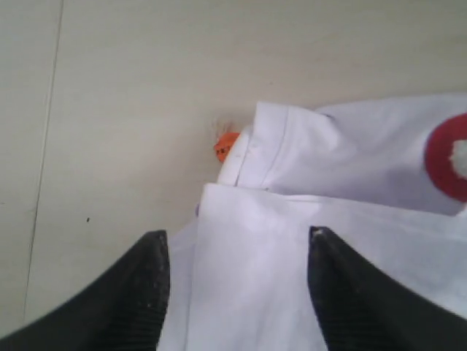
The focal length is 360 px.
**Question:** What's the distance between the gripper's fingertips and the small orange tag @ (x=227, y=147)? Reply in plain English.
**Answer:** I'd put it at 13.7 centimeters.

